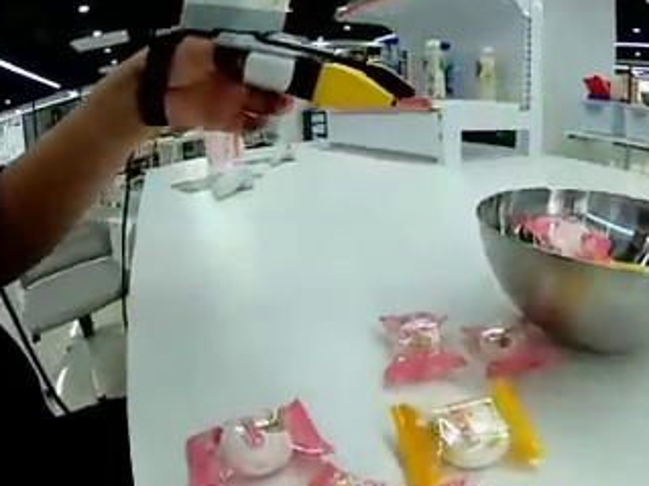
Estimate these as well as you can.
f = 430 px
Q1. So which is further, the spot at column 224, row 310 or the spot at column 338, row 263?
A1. The spot at column 338, row 263

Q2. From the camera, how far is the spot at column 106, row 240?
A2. 1788 millimeters

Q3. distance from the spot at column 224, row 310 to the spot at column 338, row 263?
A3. 140 millimeters

